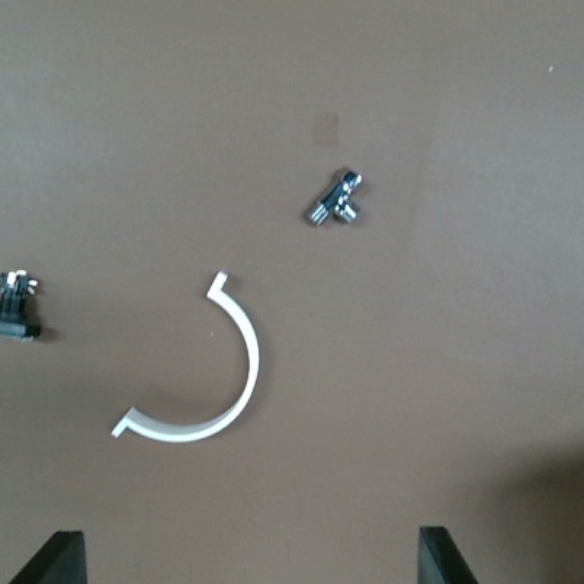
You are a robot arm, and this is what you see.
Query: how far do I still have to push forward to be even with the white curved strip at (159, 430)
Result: 39.8 cm.
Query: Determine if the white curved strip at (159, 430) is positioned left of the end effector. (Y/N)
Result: Y.
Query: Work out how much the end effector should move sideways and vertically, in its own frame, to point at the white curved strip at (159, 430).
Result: Left: 12.3 cm / down: 7.6 cm.
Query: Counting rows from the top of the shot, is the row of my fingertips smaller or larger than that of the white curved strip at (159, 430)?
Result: Larger.
